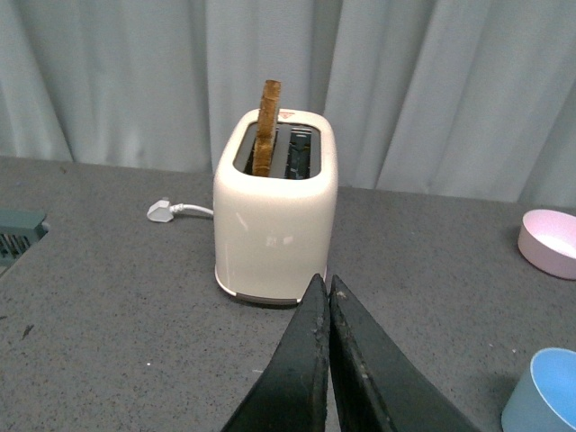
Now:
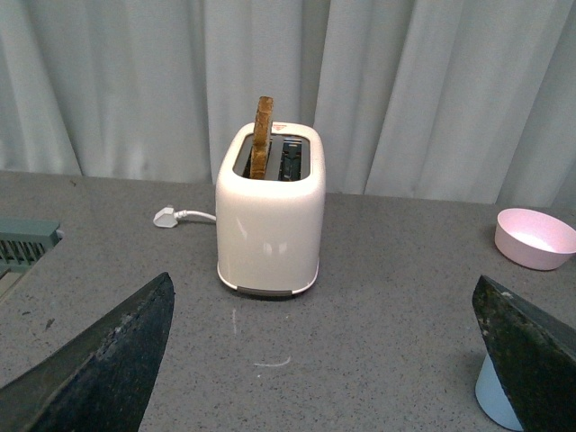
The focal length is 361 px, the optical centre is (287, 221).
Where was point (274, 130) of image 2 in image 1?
[280, 118]
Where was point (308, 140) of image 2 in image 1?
[318, 131]
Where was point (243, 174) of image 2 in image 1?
[245, 169]
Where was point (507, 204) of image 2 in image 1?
[530, 203]
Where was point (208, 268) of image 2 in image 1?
[205, 269]
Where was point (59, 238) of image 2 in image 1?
[45, 231]
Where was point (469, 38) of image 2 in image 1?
[502, 18]
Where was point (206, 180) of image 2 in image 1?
[206, 169]
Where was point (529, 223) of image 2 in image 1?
[556, 226]
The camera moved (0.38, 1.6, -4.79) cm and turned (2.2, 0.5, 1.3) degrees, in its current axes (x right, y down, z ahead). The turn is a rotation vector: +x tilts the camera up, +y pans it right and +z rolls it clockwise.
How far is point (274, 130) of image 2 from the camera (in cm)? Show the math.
Same point in image 1: (280, 118)
Lens distortion: small
Corrected for the turn = (280, 118) rotated by (-2.2, -0.5, -1.3) degrees = (275, 133)
Parallax in y = 133 - 130 = 3 px, too small to triangulate
Estimated depth ≈ 51.5 cm
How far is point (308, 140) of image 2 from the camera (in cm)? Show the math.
Same point in image 1: (318, 131)
Lens distortion: small
Corrected for the turn = (318, 131) rotated by (-2.2, -0.5, -1.3) degrees = (313, 145)
Parallax in x = 313 - 308 = 5 px, too small to triangulate
Estimated depth ≈ 49.3 cm
